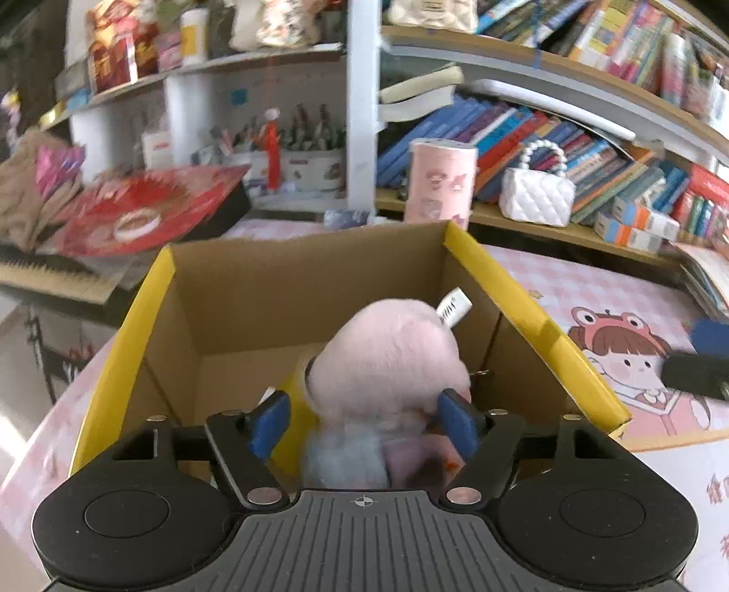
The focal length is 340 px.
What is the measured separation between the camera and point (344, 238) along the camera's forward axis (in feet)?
0.85

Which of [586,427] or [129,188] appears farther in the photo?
[129,188]

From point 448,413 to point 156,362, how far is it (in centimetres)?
17.5

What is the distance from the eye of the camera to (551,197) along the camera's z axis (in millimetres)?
471

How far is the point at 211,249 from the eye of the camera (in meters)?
0.24

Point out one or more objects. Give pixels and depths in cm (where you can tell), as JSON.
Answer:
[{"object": "cardboard box", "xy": [254, 292], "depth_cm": 26.7}, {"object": "white tag", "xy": [453, 306]}, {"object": "pink plush toy", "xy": [387, 359], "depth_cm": 13.9}]

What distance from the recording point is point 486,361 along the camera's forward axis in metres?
0.24

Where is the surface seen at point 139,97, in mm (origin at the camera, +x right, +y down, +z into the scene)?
(-691, -660, 703)

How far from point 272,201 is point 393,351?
0.57m

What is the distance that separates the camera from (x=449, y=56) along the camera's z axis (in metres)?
0.45

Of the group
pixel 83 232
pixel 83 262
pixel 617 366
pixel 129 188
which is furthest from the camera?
pixel 129 188

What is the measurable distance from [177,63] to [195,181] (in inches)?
11.30

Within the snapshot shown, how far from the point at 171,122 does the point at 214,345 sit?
562 millimetres

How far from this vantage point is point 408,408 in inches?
5.32

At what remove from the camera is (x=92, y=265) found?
34.2 centimetres

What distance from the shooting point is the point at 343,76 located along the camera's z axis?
63.2cm

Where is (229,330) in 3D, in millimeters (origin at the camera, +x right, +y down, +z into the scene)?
(-121, 14, 286)

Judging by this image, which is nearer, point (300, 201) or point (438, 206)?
point (438, 206)
